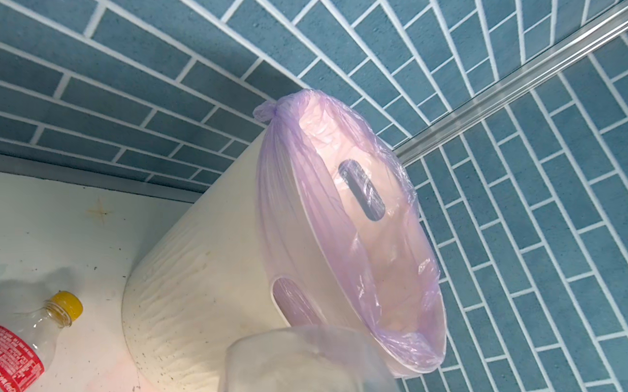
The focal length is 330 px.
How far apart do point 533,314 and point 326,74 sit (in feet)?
1.673

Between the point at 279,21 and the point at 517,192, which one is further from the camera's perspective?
the point at 517,192

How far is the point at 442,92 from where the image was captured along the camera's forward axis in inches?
23.43

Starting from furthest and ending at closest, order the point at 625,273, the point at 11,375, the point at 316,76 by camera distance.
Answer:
the point at 625,273, the point at 316,76, the point at 11,375

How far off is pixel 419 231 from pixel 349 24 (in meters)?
0.237

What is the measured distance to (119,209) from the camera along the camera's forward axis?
43.2 centimetres

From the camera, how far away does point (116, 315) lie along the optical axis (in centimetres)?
36.2

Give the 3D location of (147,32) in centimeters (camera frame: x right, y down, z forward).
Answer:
(-15.6, -13.8, 31.3)

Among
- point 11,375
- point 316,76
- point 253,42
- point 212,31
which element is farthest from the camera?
point 316,76

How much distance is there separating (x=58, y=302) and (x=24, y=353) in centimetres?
5.5

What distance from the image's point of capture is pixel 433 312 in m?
0.347

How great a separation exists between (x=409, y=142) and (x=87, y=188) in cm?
57.8

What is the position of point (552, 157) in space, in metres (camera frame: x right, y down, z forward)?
(0.397, -0.055, 0.592)

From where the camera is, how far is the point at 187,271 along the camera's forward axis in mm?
285

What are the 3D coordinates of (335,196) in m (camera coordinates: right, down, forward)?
(0.013, 0.002, 0.216)

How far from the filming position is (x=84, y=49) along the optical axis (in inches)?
11.98

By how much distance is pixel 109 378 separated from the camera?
323 millimetres

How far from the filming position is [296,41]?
38.8 cm

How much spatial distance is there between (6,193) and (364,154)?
1.309 ft

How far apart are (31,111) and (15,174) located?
7.6 centimetres

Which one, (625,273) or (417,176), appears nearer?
(625,273)

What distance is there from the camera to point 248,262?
0.236 meters

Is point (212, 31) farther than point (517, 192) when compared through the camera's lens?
No
